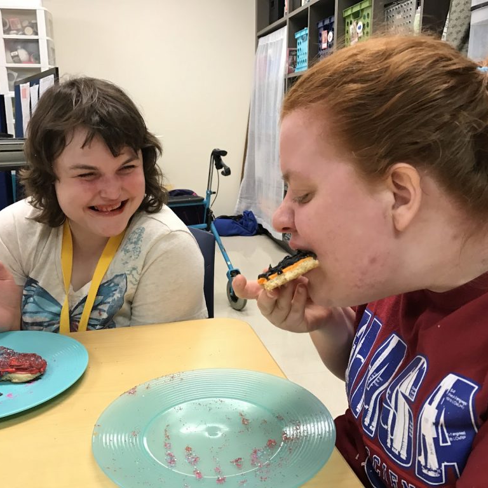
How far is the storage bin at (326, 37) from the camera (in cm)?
365.2
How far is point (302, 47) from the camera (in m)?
4.004
